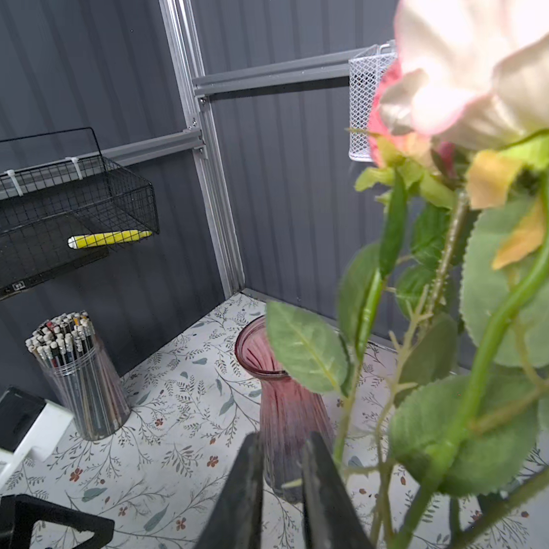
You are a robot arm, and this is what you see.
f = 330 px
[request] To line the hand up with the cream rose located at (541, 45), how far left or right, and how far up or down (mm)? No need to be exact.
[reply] 53 mm to the right and 96 mm up
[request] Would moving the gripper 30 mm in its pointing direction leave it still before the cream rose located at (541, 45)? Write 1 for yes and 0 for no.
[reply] 0
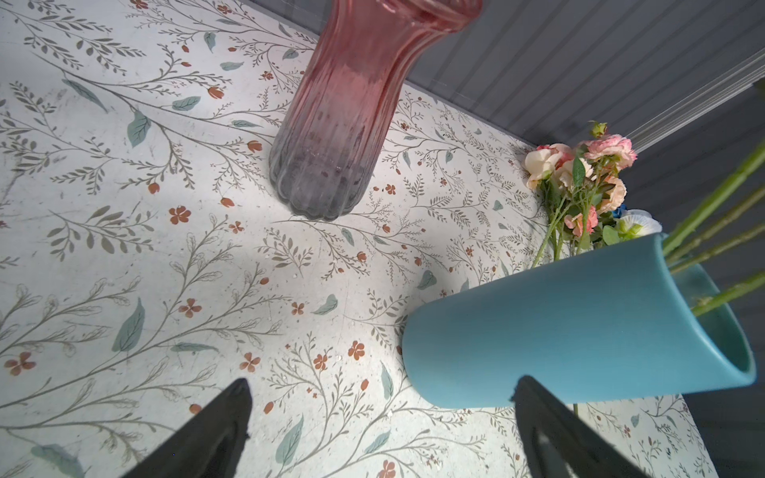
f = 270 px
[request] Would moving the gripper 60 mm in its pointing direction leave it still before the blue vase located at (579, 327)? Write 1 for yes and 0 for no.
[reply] 0
